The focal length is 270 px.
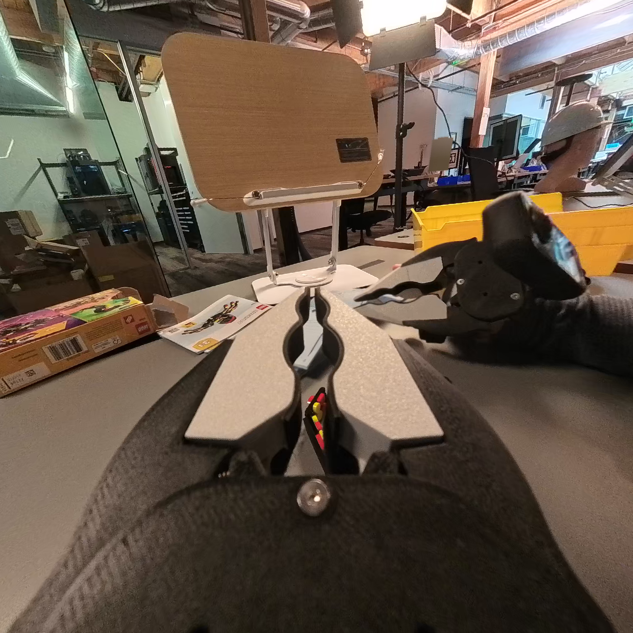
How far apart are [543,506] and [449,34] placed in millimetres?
6992

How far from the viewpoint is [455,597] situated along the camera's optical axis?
3.9 cm

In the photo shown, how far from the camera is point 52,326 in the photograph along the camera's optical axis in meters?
0.309

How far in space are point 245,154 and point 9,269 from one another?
3.732 m

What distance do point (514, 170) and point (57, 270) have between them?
18.786 feet

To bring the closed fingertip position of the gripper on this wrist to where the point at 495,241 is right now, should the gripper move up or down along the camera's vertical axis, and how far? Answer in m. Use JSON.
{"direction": "up", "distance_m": 0.030}

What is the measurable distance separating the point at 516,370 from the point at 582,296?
0.275 feet

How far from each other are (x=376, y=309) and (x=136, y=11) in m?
4.365

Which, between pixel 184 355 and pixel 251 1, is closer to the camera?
pixel 184 355

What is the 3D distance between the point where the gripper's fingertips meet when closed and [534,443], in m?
0.178

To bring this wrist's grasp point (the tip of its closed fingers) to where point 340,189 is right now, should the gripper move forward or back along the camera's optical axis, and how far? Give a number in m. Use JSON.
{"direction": "forward", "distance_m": 0.298}

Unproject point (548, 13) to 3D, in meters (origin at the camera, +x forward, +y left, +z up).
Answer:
(3.848, -3.356, 4.388)

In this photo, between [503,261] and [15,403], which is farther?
[15,403]

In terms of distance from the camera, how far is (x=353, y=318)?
10.8 cm

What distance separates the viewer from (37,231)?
2957mm

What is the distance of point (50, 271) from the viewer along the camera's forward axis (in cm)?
205.7

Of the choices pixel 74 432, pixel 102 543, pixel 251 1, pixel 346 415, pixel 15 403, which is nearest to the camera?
pixel 102 543

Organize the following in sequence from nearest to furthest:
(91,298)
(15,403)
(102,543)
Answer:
(102,543), (15,403), (91,298)

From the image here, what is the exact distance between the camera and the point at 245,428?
0.218 ft

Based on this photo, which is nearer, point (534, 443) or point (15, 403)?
point (534, 443)

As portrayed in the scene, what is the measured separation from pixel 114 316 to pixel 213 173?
235mm

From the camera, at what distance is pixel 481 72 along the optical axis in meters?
4.882

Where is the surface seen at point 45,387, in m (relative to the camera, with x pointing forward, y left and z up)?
(0.284, 0.290, -0.076)

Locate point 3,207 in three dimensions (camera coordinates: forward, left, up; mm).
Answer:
(3322, 3912, 1367)

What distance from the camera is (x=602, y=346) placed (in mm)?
217

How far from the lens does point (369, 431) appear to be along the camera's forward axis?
0.217ft

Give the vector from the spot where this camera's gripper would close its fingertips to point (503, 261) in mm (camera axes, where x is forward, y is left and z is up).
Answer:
(12, -115, 19)
